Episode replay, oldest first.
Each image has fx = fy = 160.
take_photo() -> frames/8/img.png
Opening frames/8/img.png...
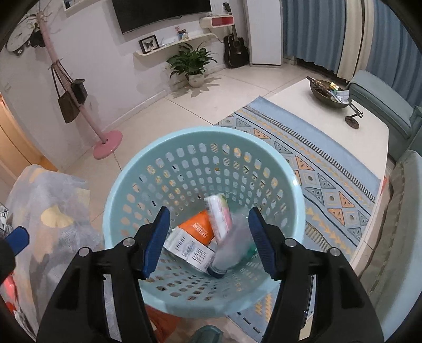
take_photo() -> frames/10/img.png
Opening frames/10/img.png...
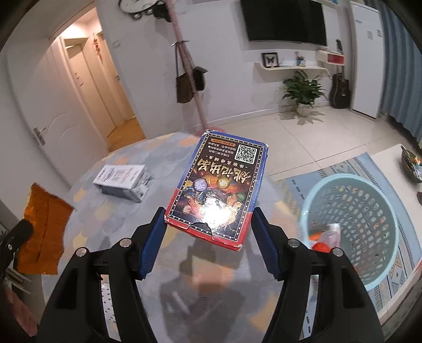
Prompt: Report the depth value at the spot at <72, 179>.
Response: Approximately 47.7 in

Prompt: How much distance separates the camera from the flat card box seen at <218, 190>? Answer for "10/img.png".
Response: Approximately 4.5 in

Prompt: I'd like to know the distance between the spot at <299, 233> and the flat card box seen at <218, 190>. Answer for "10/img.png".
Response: Approximately 5.1 in

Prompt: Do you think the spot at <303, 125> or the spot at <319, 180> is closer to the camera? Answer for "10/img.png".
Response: The spot at <319, 180>

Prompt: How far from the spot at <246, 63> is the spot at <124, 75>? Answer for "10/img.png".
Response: Approximately 49.1 in

